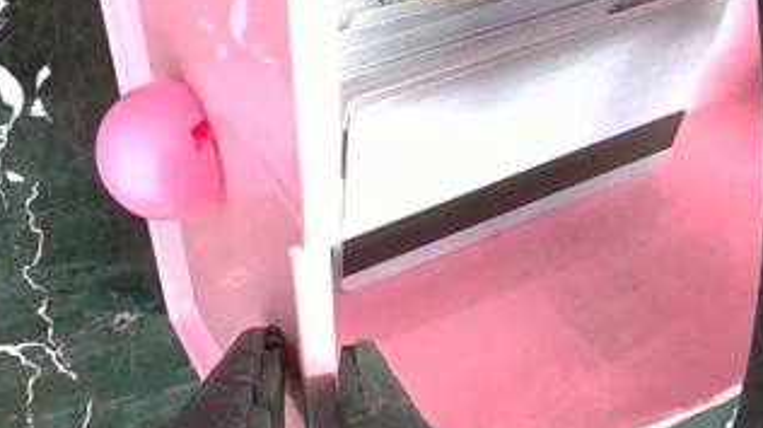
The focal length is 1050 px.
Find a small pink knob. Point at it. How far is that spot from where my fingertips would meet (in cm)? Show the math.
Where the fingertips would meet: at (307, 352), depth ~ 14.9 cm
Small pink knob: at (153, 143), depth ~ 12.8 cm
Forward = object depth - fingertip depth = 12.8 - 14.9 = -2.1 cm
Right of the fingertips ~ -1.9 cm
Down from the fingertips ~ -2.8 cm
Total distance = sqrt(forward**2 + right**2 + down**2) = sqrt((-2.1)**2 + (-1.9)**2 + (-2.8)**2) = 4.0 cm
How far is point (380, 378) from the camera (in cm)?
12.1
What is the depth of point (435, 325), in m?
0.22
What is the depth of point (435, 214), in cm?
21.5
